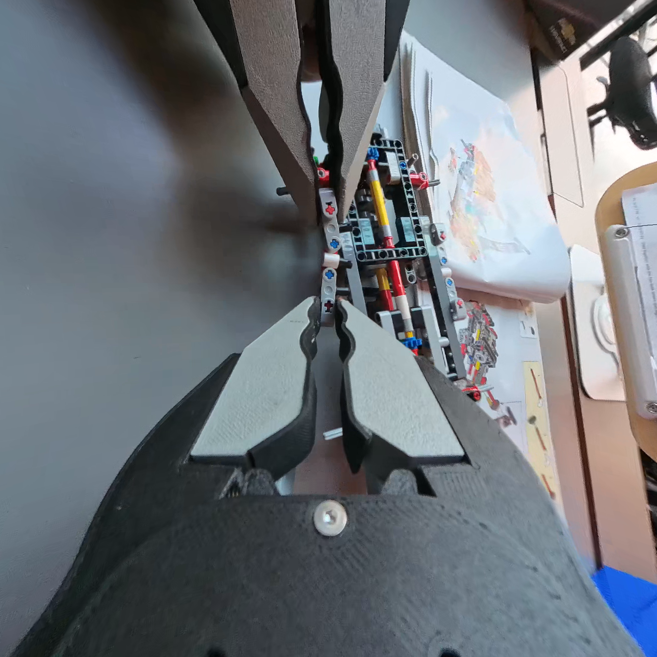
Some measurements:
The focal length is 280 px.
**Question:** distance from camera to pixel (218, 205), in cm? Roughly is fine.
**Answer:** About 19 cm.

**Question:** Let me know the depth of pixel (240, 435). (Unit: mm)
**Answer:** Estimated at 69 mm.

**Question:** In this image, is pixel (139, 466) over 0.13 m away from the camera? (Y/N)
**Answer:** N

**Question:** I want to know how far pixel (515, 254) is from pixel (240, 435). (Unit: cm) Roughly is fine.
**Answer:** Roughly 33 cm.

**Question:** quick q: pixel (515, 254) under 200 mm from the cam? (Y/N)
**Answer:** N

